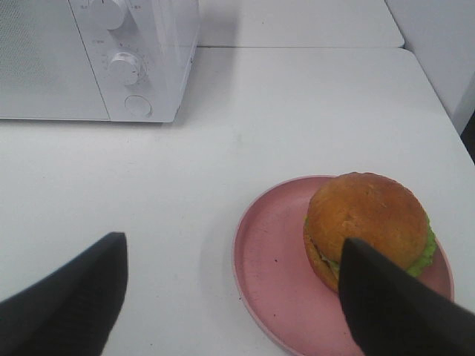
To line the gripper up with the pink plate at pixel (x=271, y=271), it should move 3.8 centimetres right and 16.5 centimetres down.
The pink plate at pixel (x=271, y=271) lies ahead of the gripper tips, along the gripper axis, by 21.4 centimetres.
